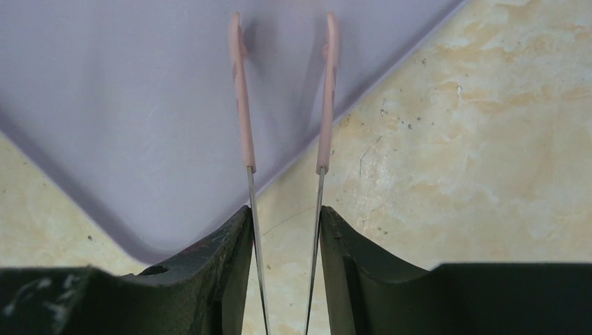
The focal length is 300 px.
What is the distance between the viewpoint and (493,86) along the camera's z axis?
19.7 centimetres

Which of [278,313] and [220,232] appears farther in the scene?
[278,313]

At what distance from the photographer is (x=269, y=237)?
0.217 m

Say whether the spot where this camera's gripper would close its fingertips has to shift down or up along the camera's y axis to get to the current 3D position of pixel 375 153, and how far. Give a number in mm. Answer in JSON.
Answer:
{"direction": "up", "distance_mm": 32}

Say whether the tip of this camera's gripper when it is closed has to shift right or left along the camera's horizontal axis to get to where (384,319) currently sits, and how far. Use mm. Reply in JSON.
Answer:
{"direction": "right", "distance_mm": 20}

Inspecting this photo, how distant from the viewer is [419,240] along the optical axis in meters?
0.214

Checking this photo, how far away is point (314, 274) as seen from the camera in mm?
220

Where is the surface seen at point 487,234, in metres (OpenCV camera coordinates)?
(0.136, 0.046, 0.212)

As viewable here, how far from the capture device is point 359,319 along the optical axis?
0.063 m

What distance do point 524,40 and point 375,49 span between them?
97mm

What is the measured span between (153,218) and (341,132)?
146mm

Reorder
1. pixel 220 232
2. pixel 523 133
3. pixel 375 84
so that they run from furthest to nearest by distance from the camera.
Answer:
pixel 523 133, pixel 375 84, pixel 220 232

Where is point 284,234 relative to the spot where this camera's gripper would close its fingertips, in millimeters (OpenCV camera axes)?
(-4, 26, 68)

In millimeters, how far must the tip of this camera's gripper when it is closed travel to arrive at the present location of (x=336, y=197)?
70

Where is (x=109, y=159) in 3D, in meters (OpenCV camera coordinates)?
(-0.131, -0.007, 0.210)

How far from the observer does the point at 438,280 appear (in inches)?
1.45

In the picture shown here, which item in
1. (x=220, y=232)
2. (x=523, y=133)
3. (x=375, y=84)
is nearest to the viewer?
(x=220, y=232)

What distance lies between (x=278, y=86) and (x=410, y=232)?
13.7cm

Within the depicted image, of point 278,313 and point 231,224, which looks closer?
point 231,224

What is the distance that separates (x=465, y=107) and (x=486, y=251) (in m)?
0.104

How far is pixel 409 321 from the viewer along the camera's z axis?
1.80 inches

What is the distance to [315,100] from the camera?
201 mm

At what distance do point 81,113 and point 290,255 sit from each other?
0.580 ft

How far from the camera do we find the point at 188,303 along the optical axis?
0.174ft

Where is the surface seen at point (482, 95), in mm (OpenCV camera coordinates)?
(124, -49, 199)

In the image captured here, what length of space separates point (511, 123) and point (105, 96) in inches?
10.84

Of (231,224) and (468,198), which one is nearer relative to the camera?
(231,224)
